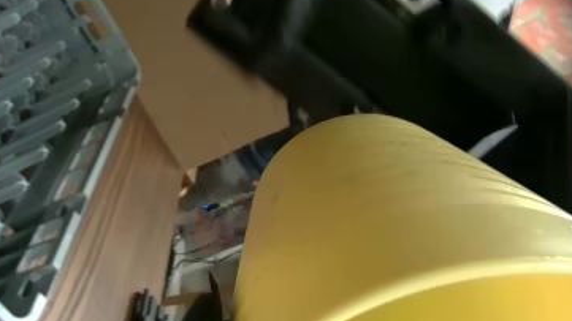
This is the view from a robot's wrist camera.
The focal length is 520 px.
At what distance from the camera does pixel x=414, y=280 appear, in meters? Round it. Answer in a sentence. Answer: The distance from the camera to pixel x=414, y=280 is 0.06 m.
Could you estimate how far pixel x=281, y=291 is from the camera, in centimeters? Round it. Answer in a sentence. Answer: The camera is separated from pixel x=281, y=291 by 7 cm.
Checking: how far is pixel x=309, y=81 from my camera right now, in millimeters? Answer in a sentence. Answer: From the lens, pixel x=309, y=81 is about 177 mm away.
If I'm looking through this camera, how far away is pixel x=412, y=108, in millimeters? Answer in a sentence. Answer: The range from the camera to pixel x=412, y=108 is 188 mm.
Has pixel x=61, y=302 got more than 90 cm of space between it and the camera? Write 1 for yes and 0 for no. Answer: 0
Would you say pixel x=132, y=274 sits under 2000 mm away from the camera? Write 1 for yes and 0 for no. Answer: 1
